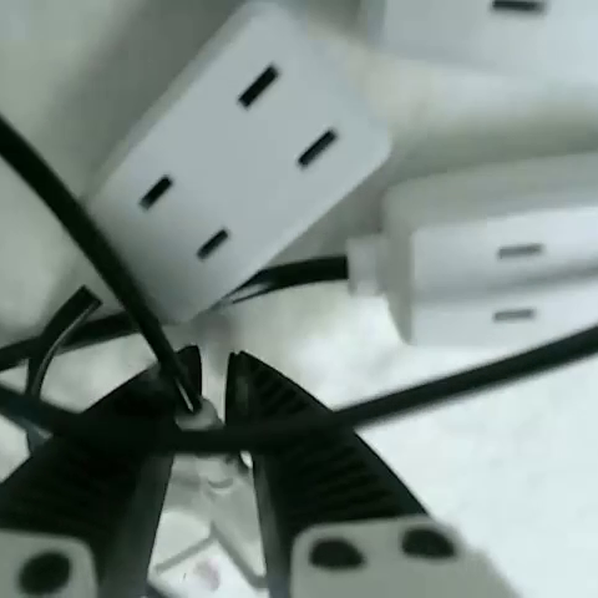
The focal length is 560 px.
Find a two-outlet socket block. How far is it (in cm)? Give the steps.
Pixel: (234, 155)
Edges: (118, 253), (336, 65)
Size in pixels = √((336 − 118)² + (253 − 65)²) = 288 px
Physical size ≈ 4.7 cm
Depth = focal length × physical size ÷ size in pixels = 560 × 4.7 ÷ 288 = 9.1 cm
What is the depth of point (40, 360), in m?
0.124
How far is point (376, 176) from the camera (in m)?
0.113
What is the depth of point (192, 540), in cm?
15.8
